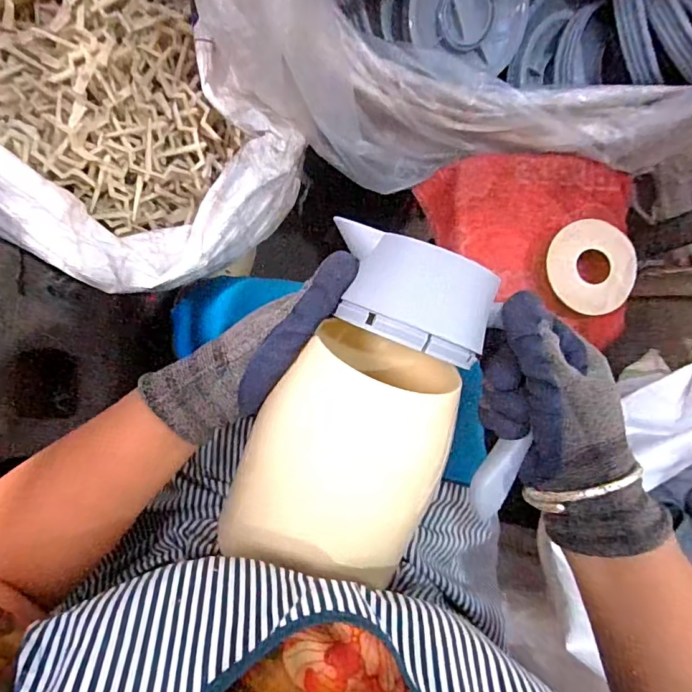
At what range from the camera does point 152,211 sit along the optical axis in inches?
21.43

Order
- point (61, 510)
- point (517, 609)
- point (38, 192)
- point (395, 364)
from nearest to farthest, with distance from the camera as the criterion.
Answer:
1. point (61, 510)
2. point (395, 364)
3. point (38, 192)
4. point (517, 609)

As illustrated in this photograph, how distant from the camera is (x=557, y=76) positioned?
1.903 ft

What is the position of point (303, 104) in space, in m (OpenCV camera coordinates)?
(-0.045, -0.242, 0.482)

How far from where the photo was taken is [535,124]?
54.2cm

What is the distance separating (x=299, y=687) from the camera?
0.716ft

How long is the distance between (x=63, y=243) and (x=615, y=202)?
594 mm

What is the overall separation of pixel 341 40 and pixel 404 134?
0.125m

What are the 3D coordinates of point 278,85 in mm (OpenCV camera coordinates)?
(-68, -251, 462)

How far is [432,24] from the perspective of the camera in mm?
534

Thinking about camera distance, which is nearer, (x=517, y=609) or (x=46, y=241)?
(x=46, y=241)

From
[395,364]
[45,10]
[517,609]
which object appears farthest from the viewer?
[517,609]

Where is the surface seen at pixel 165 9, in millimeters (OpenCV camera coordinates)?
(-205, -376, 527)

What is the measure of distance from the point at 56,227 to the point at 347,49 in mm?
327

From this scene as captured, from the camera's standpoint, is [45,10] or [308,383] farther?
[45,10]

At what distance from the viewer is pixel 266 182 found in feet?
1.545

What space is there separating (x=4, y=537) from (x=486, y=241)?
20.18 inches

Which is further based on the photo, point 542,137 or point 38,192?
point 542,137

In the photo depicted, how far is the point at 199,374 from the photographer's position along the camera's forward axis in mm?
291

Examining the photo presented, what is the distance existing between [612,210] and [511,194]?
123 mm

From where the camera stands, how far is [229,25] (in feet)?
1.377

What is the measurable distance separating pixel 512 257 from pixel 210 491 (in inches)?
15.94

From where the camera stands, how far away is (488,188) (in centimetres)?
54.6
